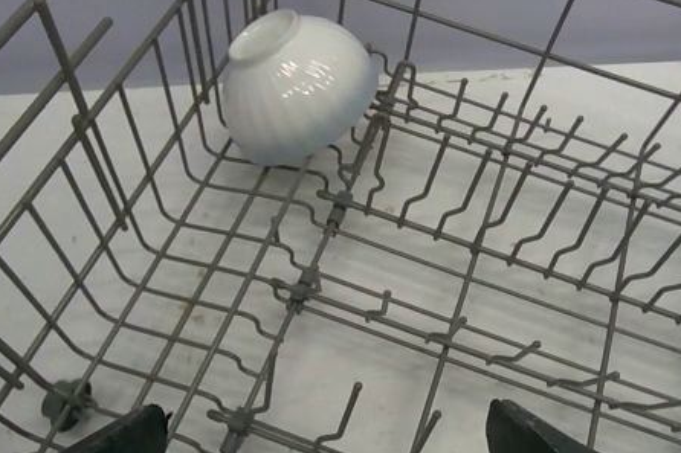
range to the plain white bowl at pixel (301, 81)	39.5 cm
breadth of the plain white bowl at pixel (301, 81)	10.9 cm
